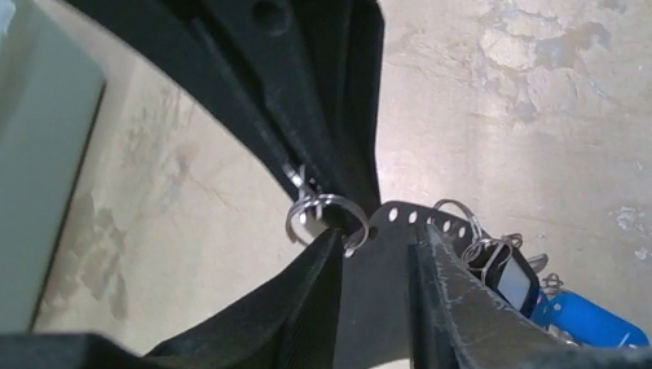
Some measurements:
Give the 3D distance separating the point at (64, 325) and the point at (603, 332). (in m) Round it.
0.34 metres.

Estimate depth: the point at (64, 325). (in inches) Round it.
16 inches.

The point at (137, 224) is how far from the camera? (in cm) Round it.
42 centimetres.

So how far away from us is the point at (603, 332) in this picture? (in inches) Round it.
10 inches.

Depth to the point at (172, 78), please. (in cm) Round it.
15 centimetres.

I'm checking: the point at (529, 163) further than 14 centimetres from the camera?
Yes.

